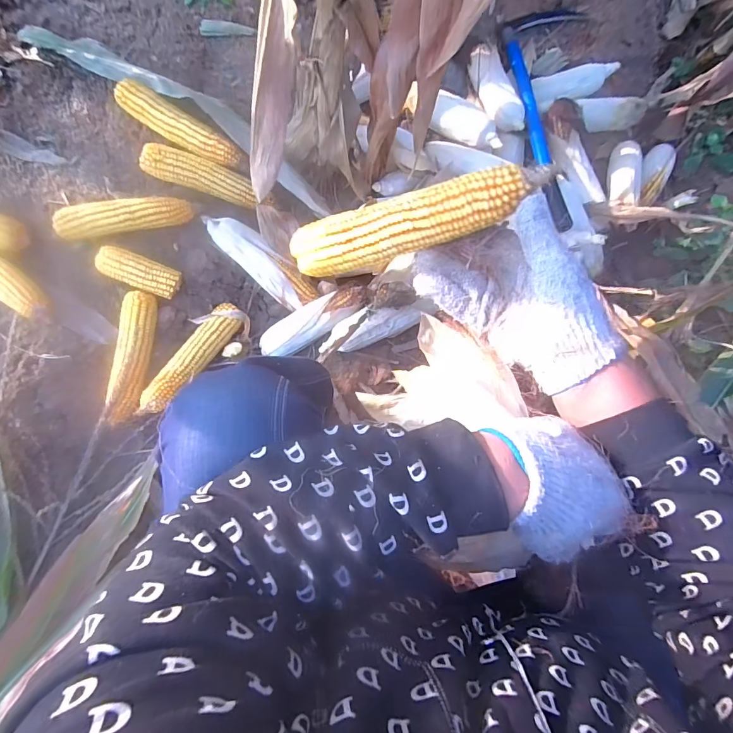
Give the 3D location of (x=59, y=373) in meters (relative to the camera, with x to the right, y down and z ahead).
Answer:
(-0.516, 0.012, 0.687)

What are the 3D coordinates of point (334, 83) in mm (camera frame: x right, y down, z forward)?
(-46, -405, 583)

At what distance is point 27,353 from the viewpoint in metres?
0.674

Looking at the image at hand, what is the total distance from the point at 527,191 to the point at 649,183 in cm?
68.5

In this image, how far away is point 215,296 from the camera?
775 mm

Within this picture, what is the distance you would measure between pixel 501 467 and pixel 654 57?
44.39 inches

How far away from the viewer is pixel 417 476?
0.252 m

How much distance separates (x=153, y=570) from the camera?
0.211 metres

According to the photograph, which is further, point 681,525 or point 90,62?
point 90,62

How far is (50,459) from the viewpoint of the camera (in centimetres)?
69.4

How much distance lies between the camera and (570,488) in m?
0.270

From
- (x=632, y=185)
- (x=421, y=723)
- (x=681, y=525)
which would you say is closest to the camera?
(x=421, y=723)

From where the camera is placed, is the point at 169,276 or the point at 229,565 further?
the point at 169,276

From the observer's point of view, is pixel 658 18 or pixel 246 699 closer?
pixel 246 699

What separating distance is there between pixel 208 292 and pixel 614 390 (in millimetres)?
683

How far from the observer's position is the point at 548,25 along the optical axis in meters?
0.910

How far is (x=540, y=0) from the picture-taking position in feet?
2.898

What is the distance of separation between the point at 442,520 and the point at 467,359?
20.1 cm

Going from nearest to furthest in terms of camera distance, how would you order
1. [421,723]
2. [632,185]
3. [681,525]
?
1. [421,723]
2. [681,525]
3. [632,185]

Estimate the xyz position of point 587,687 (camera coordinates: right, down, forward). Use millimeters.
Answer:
(130, 189, 240)

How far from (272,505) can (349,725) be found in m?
0.108

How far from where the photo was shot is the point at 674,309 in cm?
73.1

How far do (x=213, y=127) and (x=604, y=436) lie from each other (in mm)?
756
